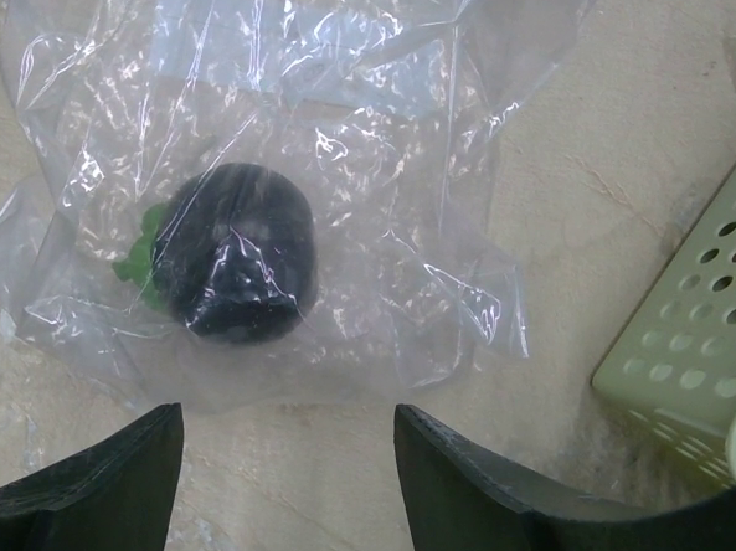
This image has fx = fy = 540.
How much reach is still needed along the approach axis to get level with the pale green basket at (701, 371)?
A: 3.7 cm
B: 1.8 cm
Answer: A
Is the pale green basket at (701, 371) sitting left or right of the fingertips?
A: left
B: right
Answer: B
